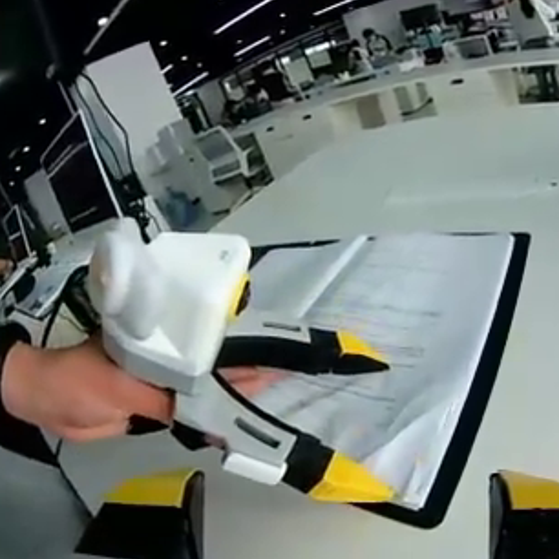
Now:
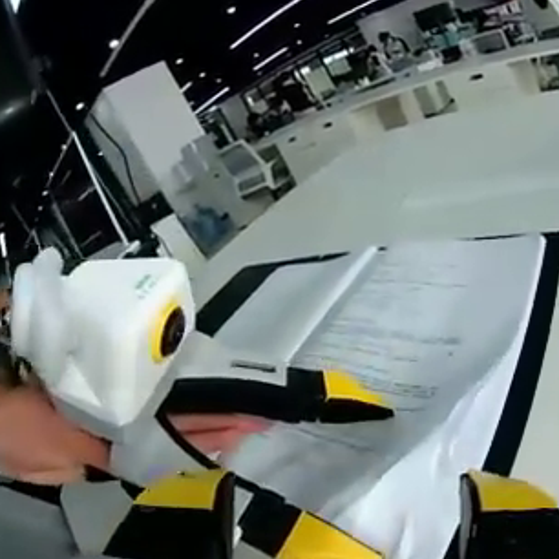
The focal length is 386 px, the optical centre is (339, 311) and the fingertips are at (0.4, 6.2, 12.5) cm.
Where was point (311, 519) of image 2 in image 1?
[338, 457]
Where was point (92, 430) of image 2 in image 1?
[158, 382]
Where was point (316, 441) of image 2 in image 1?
[323, 389]
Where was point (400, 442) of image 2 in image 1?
[395, 391]
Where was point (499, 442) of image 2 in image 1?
[474, 393]
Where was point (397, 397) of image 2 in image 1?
[391, 355]
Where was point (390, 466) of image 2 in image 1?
[387, 409]
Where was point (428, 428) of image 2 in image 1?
[418, 381]
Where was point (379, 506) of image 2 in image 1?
[382, 439]
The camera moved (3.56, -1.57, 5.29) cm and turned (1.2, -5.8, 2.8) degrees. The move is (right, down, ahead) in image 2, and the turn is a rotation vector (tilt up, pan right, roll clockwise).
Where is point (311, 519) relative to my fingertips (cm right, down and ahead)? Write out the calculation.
In image 1: (338, 457)
Lens distortion: large, but it has little effect on this depth
Without the rotation = (338, 457) rotated by (-1.2, 5.8, -2.8) degrees = (385, 466)
Disparity in x = 385 − 311 = 74 px
Pixels from centre = 385 − 339 = 46 px
Depth = (focal length × move right − pixels from centre × move ahead) ÷ disparity = (386 × 3.56 − 46 × 5.29) ÷ 74 = (1374.16 − 243.34) ÷ 74 = 1130.82 ÷ 74 = 15.3 cm
Right of the camera ≈ -1.2 cm
Down from the camera ≈ 9.2 cm
Offset = (right, down, depth) − fingertips = (-1.2, 9.2, 15.3) − (0.4, 6.2, 12.5) = (-1.6, 3.0, 2.8) cm
If I closed now, would that point be between the fingertips? no
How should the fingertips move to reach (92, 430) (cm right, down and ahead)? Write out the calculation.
In image 1: (158, 382)
Lens distortion: too large to triangulate
Estimated depth ≈ 14.0 cm
Right of the camera ≈ -11.0 cm
Down from the camera ≈ 5.3 cm
Offset = (right, down, depth) − fingertips = (-11.0, 5.3, 14.0) − (0.4, 6.2, 12.5) = (-11.4, -0.9, 1.5) cm
If I closed now, would that point be between the fingertips? no
